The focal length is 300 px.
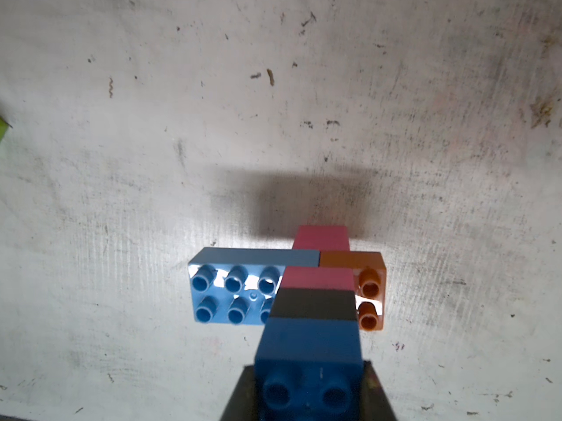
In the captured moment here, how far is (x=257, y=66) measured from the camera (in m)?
0.172

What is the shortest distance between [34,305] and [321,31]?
0.873 ft

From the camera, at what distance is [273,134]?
0.180 meters

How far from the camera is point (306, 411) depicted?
0.087 metres

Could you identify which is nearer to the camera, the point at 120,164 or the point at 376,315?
the point at 376,315

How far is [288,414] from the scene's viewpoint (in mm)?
88

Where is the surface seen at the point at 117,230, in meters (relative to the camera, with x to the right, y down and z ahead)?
(-0.109, 0.012, 0.210)

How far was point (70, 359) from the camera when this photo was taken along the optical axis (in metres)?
0.243

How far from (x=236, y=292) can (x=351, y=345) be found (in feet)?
0.243

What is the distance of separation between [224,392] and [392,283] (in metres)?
0.152

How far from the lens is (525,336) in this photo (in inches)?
7.45

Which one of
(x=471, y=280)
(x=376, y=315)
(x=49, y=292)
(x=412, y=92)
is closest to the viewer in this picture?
(x=376, y=315)

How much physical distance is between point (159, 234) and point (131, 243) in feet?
0.069

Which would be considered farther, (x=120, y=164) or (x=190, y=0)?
(x=120, y=164)

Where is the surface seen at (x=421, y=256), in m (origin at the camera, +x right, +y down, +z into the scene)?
(0.093, 0.028, 0.186)

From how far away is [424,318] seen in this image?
7.73 inches

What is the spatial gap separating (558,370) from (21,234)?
388 millimetres

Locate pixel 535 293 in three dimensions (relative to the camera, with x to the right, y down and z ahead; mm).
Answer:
(170, 51, 181)

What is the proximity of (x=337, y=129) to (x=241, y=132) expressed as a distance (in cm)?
5.7

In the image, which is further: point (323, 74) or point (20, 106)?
point (20, 106)

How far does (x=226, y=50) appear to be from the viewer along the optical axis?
0.173 metres

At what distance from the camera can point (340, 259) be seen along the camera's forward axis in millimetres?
149

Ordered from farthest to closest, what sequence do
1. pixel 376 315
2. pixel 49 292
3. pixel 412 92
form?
pixel 49 292, pixel 412 92, pixel 376 315
